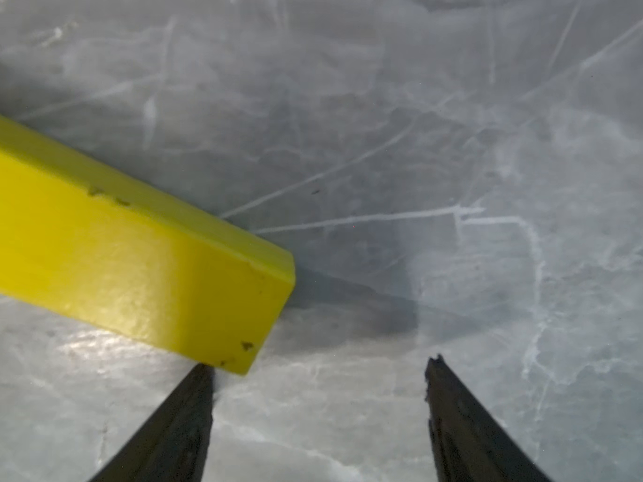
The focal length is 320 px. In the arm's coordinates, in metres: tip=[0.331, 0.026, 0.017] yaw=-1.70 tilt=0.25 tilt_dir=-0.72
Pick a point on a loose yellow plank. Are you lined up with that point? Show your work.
Loose yellow plank: at (75, 225)
Where the gripper would land: (319, 361)
Gap right in the image: about -0.054 m
Gap up in the image: about 0.050 m
Image right, in the arm's axes = (cos(yaw), sin(yaw)) = (cos(-1.70), sin(-1.70)) = (-0.129, -0.992)
Image up, in the arm's axes = (-sin(yaw), cos(yaw)) = (0.992, -0.129)
Move = gap right * image right + gap up * image up = -0.054 * (-0.129, -0.992) + 0.050 * (0.992, -0.129) = (0.057, 0.047) m
Goal = tip + move = (0.331, 0.026) + (0.057, 0.047) = (0.388, 0.073) m
Length of the move = sqrt(0.057^2 + 0.047^2) = 0.074 m
Lined up (within 0.02 m)? 0.074 >= 0.02, so no
